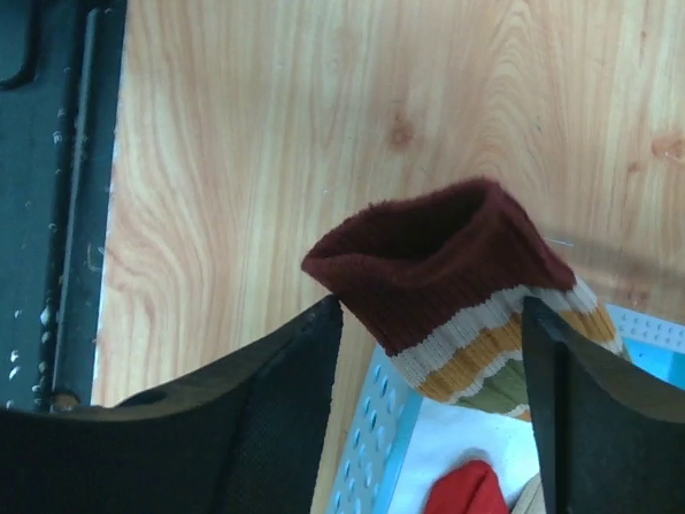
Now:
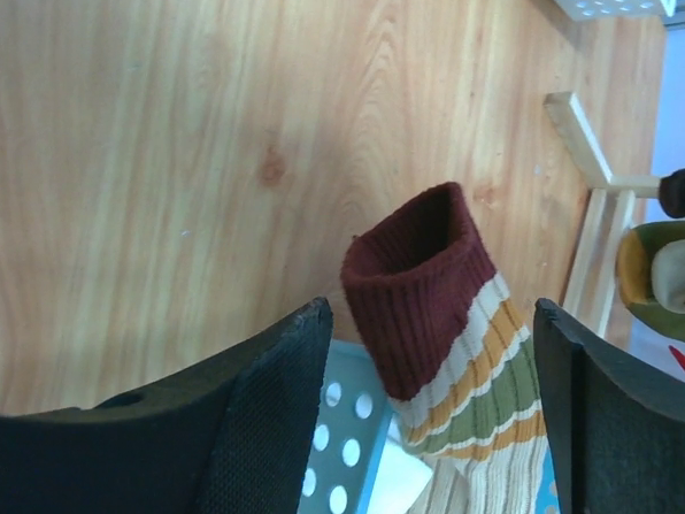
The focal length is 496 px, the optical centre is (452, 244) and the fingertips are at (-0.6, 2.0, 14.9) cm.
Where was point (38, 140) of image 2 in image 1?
[221, 127]
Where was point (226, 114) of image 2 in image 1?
[356, 91]
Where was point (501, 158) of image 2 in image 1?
out of view
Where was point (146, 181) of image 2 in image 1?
[294, 151]
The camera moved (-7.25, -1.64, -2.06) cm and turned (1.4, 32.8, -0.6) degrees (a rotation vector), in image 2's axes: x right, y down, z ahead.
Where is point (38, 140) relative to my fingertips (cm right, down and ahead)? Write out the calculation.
In image 1: (221, 127)
Lens distortion: small
Without the rotation = (221, 127) rotated by (-1.4, -32.8, 0.6) degrees = (-326, 58)
Parallax in x = -326 - 38 = -364 px
Pixels from centre = -326 - 452 = -778 px
Depth = (focal length · move right - pixels from centre · move ahead) / parallax = (496 · (-7.25) - (-778) · (-2.06)) / (-364) = (-3596 - 1602.68) / (-364) = -5198.68 / (-364) = 14.3 cm
Right of the camera ≈ -12.1 cm
Down from the camera ≈ -3.0 cm
From the fingertips = (right, down, depth) - fingertips = (-12.1, -3.0, 14.3) - (-0.6, 2.0, 14.9) = (-11.5, -5.0, -0.6) cm
Between the fingers? no
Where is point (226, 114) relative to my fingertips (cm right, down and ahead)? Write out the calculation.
In image 1: (356, 91)
Lens distortion: small
Without the rotation = (356, 91) rotated by (-1.4, -32.8, 0.6) degrees = (-17, 50)
Parallax in x = -17 - 226 = -243 px
Pixels from centre = -17 - 452 = -469 px
Depth = (focal length · move right - pixels from centre · move ahead) / parallax = (496 · (-7.25) - (-469) · (-2.06)) / (-243) = (-3596 - 966.14) / (-243) = -4562.14 / (-243) = 18.8 cm
Right of the camera = (x - centre x) · depth / focal length = (226 - 452) · 18.8 / 496 = -8.6 cm
Down from the camera = (y - centre y) · depth / focal length = (114 - 244) · 18.8 / 496 = -4.9 cm
From the fingertips = (right, down, depth) - fingertips = (-8.6, -4.9, 18.8) - (-0.6, 2.0, 14.9) = (-8.0, -6.9, 3.9) cm
Between the fingers? no
